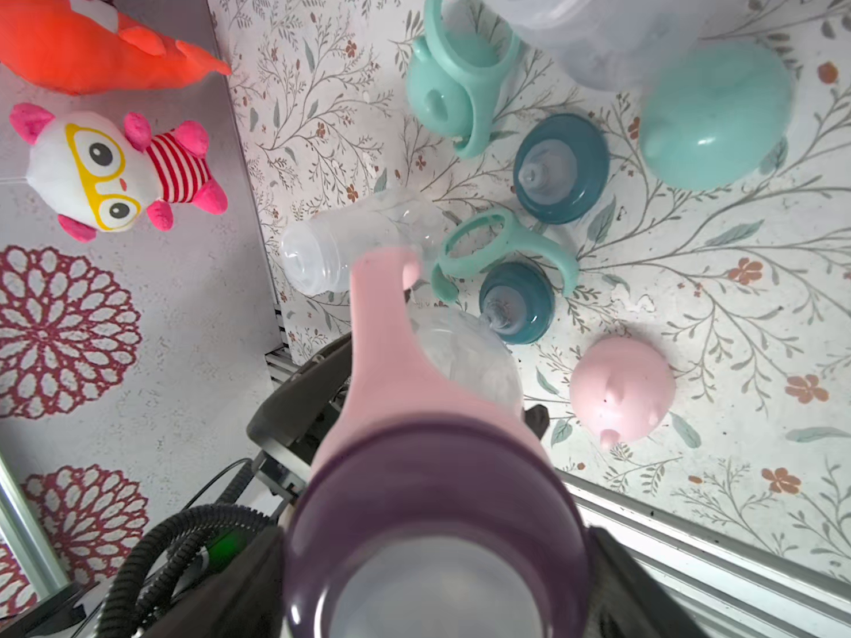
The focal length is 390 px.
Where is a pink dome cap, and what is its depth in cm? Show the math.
Pixel: (621, 389)
Edge pixels: (580, 423), (661, 354)
Apparent size = sqrt((661 - 580)^2 + (423 - 354)^2) = 106 px
True size ≈ 7.1 cm
Distance = focal length * true size / apparent size = 390 * 7.1 / 106 = 26.1 cm
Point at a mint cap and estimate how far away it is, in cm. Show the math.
Pixel: (716, 107)
Edge pixels: (679, 59), (753, 170)
Apparent size = sqrt((753 - 679)^2 + (170 - 59)^2) = 133 px
True size ≈ 6.4 cm
Distance = focal length * true size / apparent size = 390 * 6.4 / 133 = 18.8 cm
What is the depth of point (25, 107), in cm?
39.9
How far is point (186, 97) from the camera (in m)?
0.532
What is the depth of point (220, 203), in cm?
54.9
